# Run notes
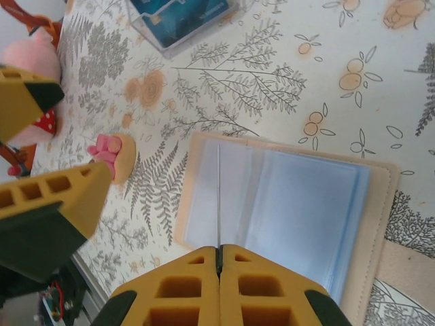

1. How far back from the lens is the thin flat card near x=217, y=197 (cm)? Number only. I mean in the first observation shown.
22
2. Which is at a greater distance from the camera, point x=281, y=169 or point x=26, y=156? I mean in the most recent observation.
point x=26, y=156
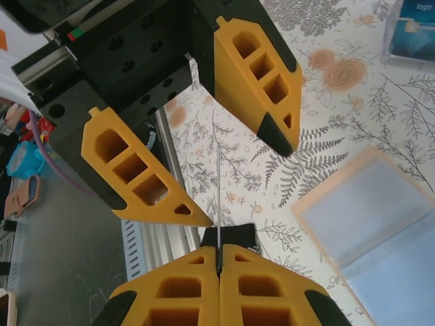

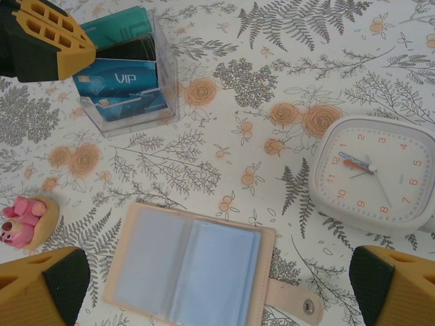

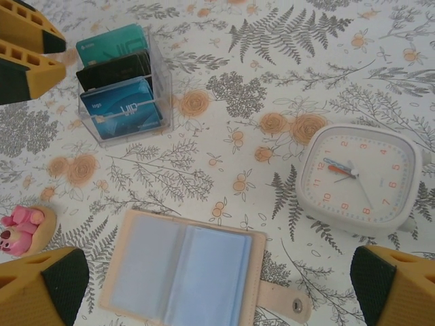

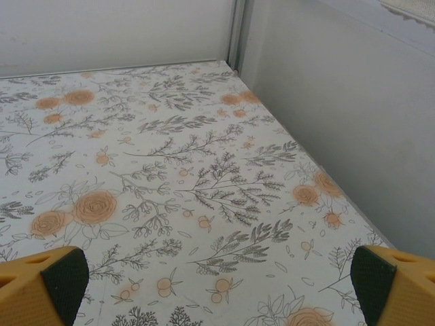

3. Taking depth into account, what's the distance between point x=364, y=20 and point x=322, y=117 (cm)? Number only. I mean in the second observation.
14
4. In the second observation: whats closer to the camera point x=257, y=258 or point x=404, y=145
point x=257, y=258
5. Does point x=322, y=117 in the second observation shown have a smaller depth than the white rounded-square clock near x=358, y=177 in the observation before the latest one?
no
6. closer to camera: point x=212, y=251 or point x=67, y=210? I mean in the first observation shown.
point x=212, y=251
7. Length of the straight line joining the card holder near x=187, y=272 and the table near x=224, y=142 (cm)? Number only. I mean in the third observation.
14
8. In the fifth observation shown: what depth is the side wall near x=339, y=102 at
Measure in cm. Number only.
42
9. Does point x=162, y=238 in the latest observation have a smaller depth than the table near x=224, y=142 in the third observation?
yes
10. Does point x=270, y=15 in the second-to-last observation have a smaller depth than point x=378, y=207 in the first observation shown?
no
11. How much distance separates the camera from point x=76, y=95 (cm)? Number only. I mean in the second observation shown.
10
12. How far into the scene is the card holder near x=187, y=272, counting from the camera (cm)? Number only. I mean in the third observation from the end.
26
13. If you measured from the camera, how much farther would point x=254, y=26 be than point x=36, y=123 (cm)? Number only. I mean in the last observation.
18
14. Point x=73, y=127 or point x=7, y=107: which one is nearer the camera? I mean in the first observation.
point x=7, y=107
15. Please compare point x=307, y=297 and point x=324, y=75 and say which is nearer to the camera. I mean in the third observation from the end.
point x=307, y=297
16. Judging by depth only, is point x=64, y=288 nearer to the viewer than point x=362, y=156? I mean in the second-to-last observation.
yes
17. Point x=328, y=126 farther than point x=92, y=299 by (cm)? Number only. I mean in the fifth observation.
25
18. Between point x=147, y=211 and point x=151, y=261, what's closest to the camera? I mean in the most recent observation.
point x=151, y=261
